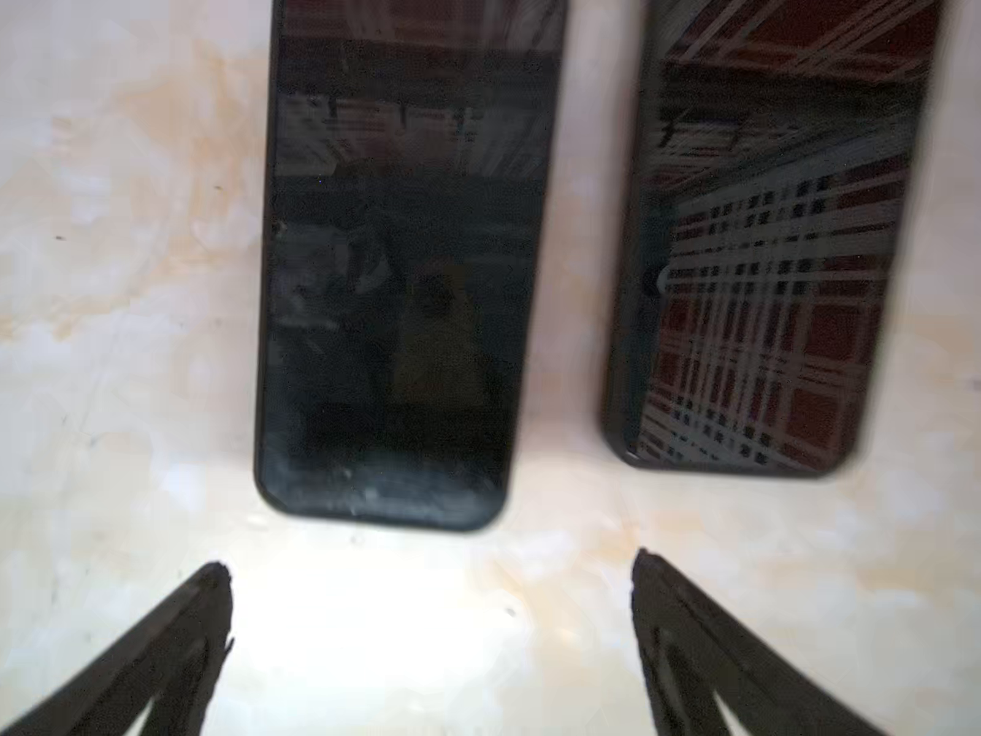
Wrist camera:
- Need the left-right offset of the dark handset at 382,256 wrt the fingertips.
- 0.4 in to the left or so.
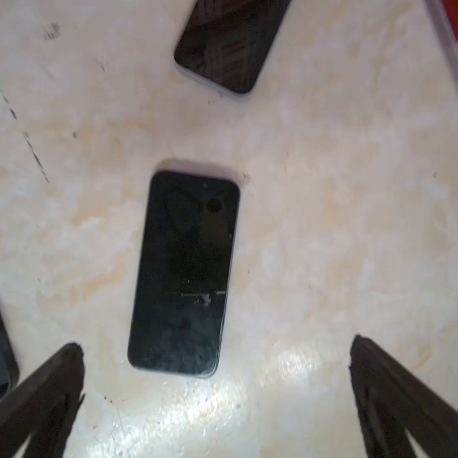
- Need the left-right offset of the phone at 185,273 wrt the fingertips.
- 0.9 in to the left or so.
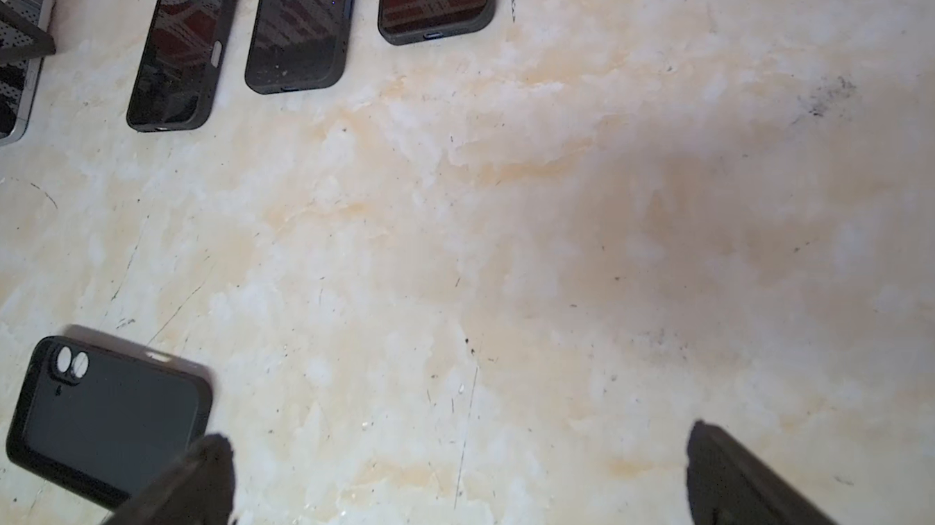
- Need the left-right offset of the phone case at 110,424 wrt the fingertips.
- 8.3 in to the left or so.
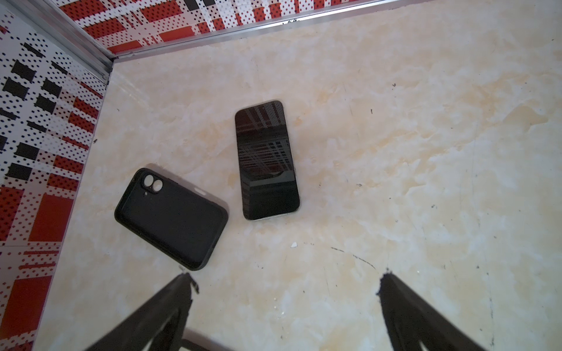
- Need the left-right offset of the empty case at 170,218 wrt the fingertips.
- 5.7 in to the left or so.
